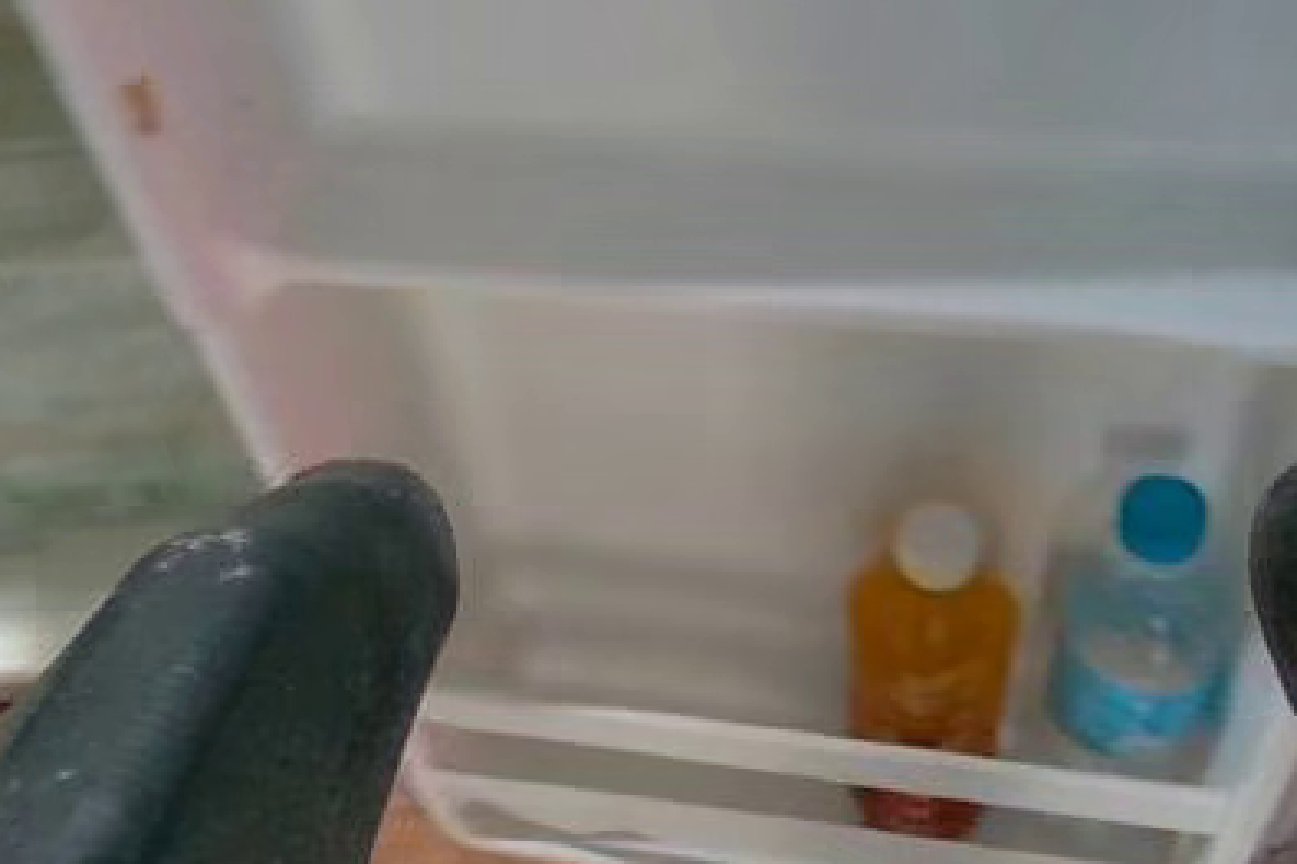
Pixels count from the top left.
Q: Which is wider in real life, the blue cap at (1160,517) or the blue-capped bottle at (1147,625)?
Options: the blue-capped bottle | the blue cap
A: the blue-capped bottle
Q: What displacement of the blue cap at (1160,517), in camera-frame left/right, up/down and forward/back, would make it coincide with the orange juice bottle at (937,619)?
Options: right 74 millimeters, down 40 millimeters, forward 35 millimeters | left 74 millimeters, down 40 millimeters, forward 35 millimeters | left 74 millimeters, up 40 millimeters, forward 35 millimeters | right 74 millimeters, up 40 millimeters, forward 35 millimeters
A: left 74 millimeters, down 40 millimeters, forward 35 millimeters
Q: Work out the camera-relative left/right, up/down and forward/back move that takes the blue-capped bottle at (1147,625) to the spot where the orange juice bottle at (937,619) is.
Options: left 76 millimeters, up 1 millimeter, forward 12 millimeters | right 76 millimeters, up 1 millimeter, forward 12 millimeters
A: left 76 millimeters, up 1 millimeter, forward 12 millimeters
